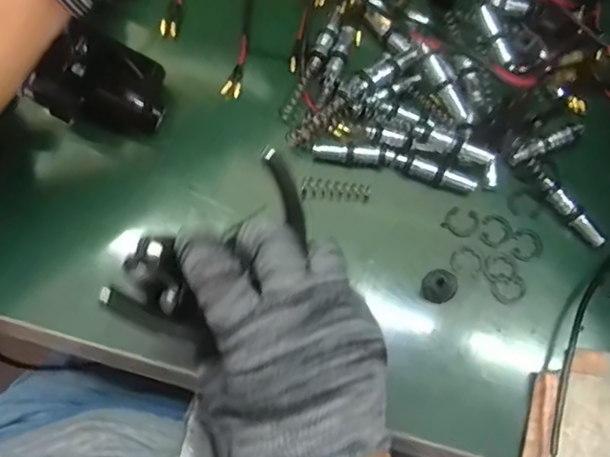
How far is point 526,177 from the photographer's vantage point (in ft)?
1.093

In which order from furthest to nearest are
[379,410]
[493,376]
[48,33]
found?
[493,376] → [379,410] → [48,33]

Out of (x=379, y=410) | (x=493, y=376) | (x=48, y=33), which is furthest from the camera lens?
(x=493, y=376)

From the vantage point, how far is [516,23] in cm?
34.8

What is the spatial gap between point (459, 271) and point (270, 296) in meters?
0.138

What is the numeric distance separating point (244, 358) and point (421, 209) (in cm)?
15.7

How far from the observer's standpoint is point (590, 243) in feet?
1.051

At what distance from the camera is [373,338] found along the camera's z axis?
25.7 centimetres

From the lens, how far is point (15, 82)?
0.235 metres

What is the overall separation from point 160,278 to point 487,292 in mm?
186

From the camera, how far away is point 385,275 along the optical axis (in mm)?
322

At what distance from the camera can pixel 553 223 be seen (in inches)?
12.93

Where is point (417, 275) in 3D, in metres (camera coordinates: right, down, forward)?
(0.067, 0.028, 0.321)

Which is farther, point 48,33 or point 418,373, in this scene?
point 418,373

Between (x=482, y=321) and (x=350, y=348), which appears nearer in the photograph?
(x=350, y=348)

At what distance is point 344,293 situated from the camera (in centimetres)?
25.4

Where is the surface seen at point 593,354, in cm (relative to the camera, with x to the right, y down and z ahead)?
(16.2, 7.1, 30.4)

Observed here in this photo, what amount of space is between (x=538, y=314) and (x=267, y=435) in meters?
0.177

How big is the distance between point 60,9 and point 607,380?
0.326 metres

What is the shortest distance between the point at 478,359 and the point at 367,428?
91mm

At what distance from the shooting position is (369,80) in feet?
1.086

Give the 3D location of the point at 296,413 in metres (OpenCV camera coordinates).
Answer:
(-0.004, 0.081, 0.238)

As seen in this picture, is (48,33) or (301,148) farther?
(301,148)
